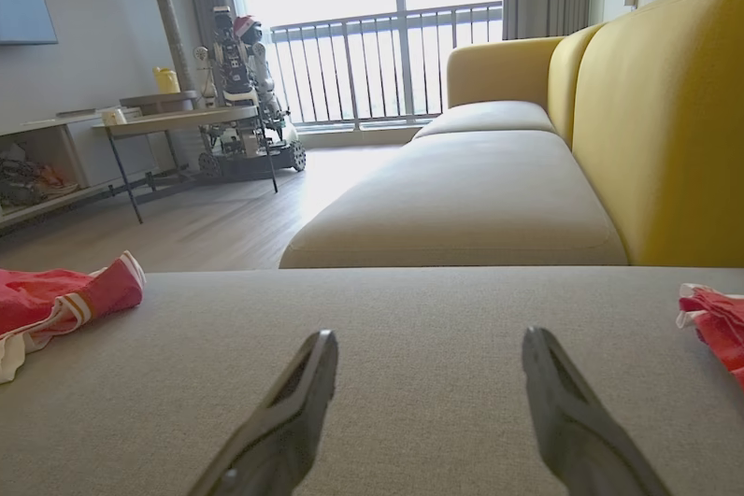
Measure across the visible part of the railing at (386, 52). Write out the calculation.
Physical span ≈ 79.1 cm
Edge pixels: (383, 14), (394, 121)
Span in the image = √((394 - 383)² + (121 - 14)²) = 108 px
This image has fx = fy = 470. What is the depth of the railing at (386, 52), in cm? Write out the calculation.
Depth = focal length · physical span / span in the image = 470 · 79.1 / 108 = 344.2 cm
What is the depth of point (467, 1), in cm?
333.2
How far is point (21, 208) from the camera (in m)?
2.027
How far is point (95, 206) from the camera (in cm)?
264.7
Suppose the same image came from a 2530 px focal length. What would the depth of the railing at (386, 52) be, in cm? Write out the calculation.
Depth = focal length · physical span / span in the image = 2530 · 79.1 / 108 = 1853.0 cm
